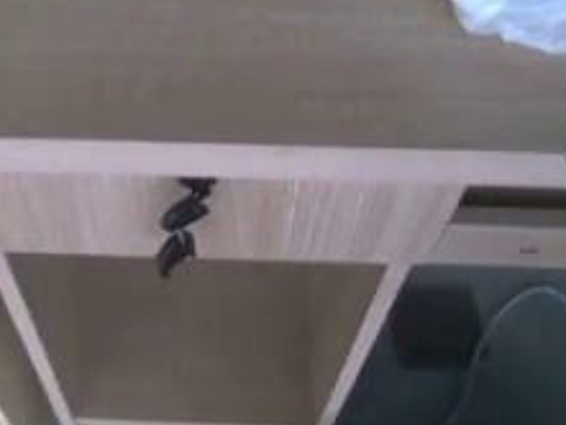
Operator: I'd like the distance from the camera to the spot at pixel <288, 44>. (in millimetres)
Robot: 449 mm
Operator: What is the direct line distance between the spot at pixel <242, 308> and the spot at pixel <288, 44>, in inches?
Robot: 24.2 in
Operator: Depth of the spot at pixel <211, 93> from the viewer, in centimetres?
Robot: 42.7 cm
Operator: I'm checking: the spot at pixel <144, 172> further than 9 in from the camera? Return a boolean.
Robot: true
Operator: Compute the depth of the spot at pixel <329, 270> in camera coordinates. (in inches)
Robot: 34.6 in
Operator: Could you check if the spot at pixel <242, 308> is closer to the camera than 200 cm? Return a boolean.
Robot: true
